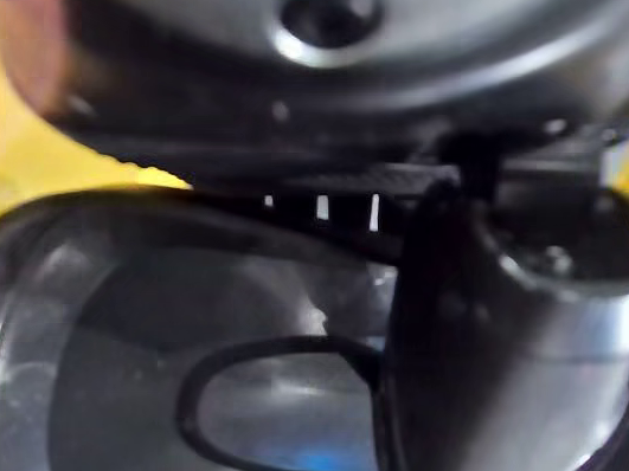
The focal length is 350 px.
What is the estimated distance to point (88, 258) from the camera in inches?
3.83

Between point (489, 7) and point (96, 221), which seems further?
point (96, 221)

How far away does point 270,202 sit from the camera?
91 mm

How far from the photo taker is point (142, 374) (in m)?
0.105

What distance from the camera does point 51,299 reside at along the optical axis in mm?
100

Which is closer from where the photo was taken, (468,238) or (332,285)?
(468,238)

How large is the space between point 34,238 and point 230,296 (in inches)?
2.03

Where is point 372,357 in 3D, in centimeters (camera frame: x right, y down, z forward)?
(1.6, 3.5, 9.6)

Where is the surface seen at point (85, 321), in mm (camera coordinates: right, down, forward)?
(-65, 25, 102)

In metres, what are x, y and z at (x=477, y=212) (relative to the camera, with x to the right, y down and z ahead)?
(0.023, -0.003, 0.050)

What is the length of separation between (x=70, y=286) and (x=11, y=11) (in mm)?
72

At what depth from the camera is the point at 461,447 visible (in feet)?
0.165

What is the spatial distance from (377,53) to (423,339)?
0.143ft

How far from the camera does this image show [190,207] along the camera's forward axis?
0.305 feet

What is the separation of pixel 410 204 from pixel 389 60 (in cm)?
3.6

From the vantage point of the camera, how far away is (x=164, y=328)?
0.102 meters

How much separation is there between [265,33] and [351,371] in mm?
88

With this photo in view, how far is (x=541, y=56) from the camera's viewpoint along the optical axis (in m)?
0.045

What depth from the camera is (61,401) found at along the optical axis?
0.344 ft

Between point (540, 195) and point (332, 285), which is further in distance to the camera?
point (332, 285)

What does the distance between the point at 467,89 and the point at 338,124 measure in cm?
1.8
